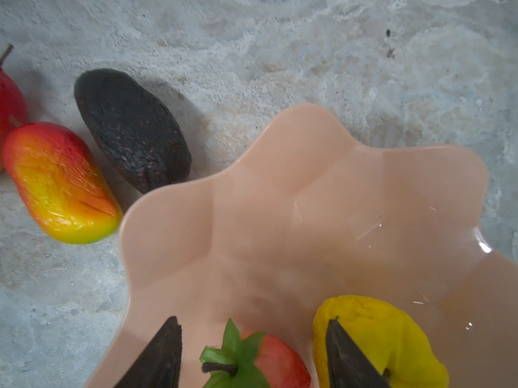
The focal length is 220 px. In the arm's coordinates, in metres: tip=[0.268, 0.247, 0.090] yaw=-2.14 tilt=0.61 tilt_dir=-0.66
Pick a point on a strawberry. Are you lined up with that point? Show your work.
Strawberry: pixel (256, 361)
Going straight down, the gripper lands at: (256, 288)
Gap right in the image: about -0.002 m
Gap up in the image: about -0.020 m
Image right, in the arm's axes = (cos(yaw), sin(yaw)) = (cos(-2.14), sin(-2.14)) = (-0.539, -0.842)
Image up, in the arm's axes = (-sin(yaw), cos(yaw)) = (0.842, -0.539)
Move = gap right * image right + gap up * image up = -0.002 * (-0.539, -0.842) + (-0.020) * (0.842, -0.539) = (-0.016, 0.012) m
New position = tip + move = (0.268, 0.247) + (-0.016, 0.012) = (0.252, 0.259) m
Distance to move = sqrt((-0.016)^2 + 0.012^2) = 0.02000 m
Lined up (within 0.02 m)? 0.02000 >= 0.02, so no
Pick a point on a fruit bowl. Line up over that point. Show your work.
Fruit bowl: pixel (327, 216)
Going straight down, the gripper lands at: (256, 288)
Gap right in the image: about 0.052 m
Gap up in the image: about 0.049 m
Image right, in the arm's axes = (cos(yaw), sin(yaw)) = (cos(-2.14), sin(-2.14)) = (-0.539, -0.842)
Image up, in the arm's axes = (-sin(yaw), cos(yaw)) = (0.842, -0.539)
Move = gap right * image right + gap up * image up = 0.052 * (-0.539, -0.842) + 0.049 * (0.842, -0.539) = (0.013, -0.070) m
New position = tip + move = (0.268, 0.247) + (0.013, -0.070) = (0.281, 0.177) m
Distance to move = sqrt(0.013^2 + (-0.070)^2) = 0.071 m
Lined up before moving (within 0.02 m)? 0.071 >= 0.02, so no
